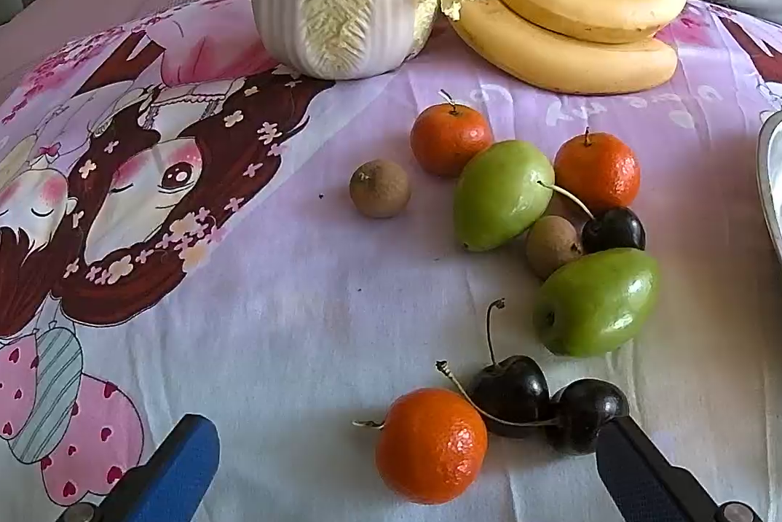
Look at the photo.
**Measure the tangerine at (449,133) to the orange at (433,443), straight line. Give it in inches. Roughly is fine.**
About 5 inches apart.

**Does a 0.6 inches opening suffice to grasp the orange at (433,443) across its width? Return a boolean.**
False

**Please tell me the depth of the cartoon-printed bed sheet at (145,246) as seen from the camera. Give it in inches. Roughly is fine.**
It's 8 inches away.

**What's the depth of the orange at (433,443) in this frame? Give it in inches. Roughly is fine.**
Around 5 inches.

